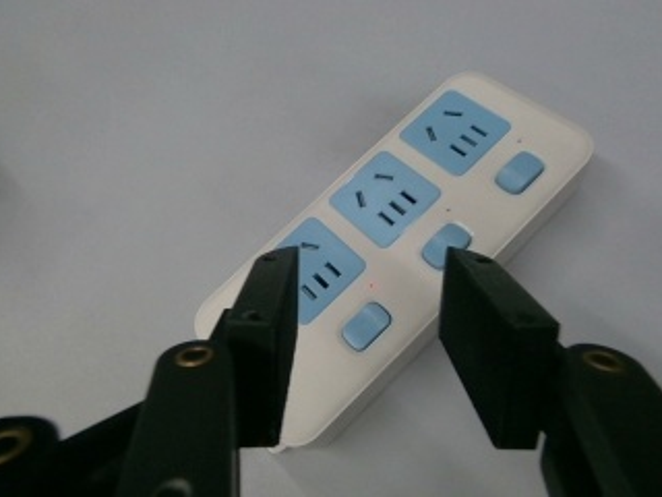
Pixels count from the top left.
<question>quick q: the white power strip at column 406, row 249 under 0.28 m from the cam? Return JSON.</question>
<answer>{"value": true}</answer>
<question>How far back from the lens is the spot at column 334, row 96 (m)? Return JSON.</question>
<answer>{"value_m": 0.250}</answer>
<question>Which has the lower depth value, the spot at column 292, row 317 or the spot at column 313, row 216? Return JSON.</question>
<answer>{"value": "spot at column 292, row 317"}</answer>
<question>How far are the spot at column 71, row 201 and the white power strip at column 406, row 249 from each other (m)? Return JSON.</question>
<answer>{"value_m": 0.204}</answer>
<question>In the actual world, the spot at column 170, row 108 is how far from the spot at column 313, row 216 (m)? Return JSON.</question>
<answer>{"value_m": 0.146}</answer>
